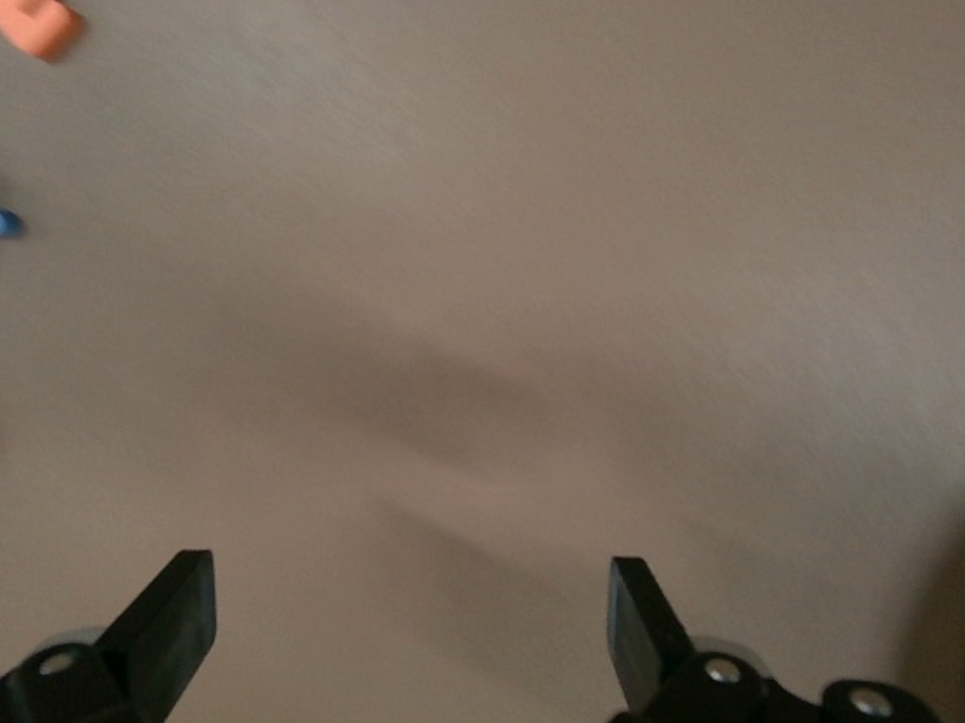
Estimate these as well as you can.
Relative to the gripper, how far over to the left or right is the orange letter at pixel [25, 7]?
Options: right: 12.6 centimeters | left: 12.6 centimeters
left: 12.6 centimeters
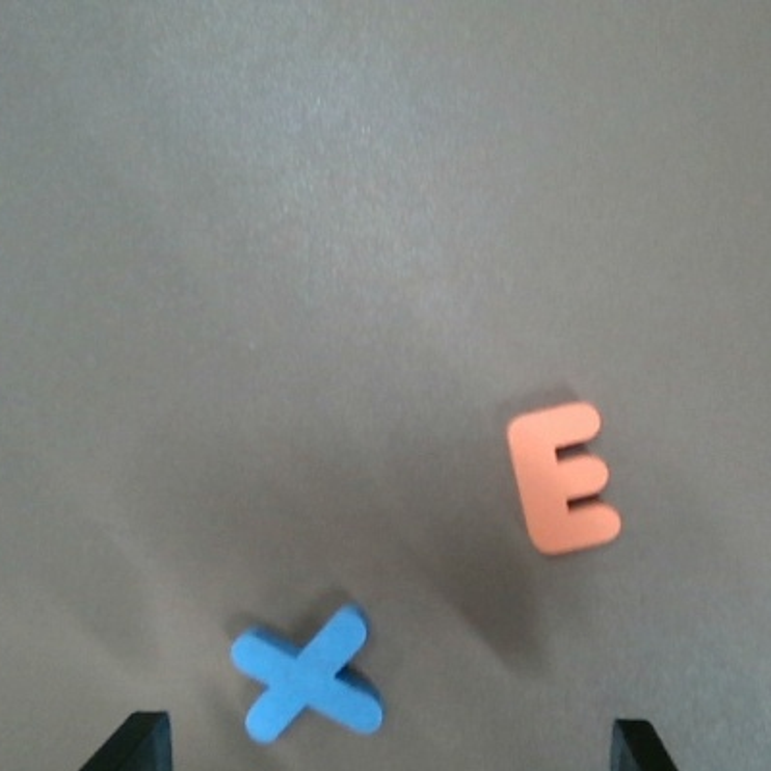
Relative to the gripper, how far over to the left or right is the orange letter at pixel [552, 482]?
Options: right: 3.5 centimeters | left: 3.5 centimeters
right: 3.5 centimeters
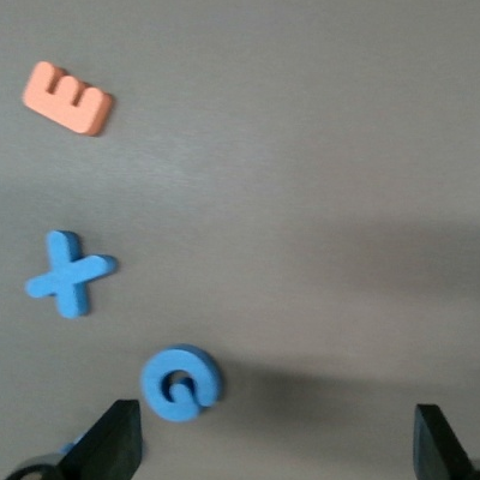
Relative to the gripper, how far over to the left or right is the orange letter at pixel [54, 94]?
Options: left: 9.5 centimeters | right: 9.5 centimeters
left: 9.5 centimeters
